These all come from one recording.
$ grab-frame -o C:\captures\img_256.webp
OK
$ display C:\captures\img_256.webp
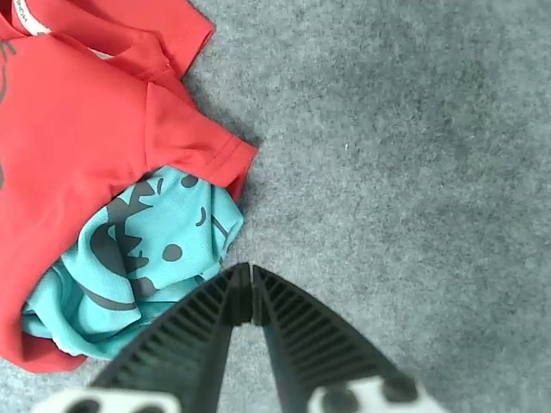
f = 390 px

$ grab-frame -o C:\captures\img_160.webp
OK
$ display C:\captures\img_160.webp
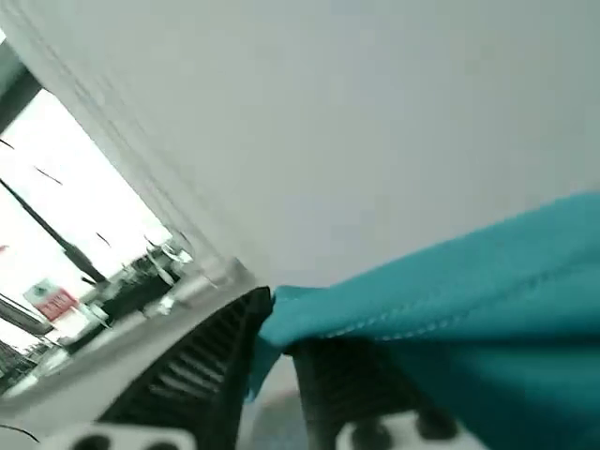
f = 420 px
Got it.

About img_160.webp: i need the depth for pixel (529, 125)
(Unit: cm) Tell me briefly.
Around 48.7 cm.

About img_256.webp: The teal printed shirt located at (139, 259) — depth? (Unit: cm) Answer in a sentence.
Its depth is about 20.7 cm.

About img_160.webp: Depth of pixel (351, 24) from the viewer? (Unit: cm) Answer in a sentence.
It's about 49.2 cm away.

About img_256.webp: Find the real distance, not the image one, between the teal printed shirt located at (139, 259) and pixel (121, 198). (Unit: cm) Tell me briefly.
~3.5 cm

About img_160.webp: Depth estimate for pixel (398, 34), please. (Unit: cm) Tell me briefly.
About 48.4 cm from the camera.

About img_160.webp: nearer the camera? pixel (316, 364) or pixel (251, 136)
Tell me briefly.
Pixel (316, 364), it seems.

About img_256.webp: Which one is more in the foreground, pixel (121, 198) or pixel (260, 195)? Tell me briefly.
Pixel (121, 198), it seems.

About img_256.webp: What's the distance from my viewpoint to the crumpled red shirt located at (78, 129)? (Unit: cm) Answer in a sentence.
I'd say 19.5 cm.

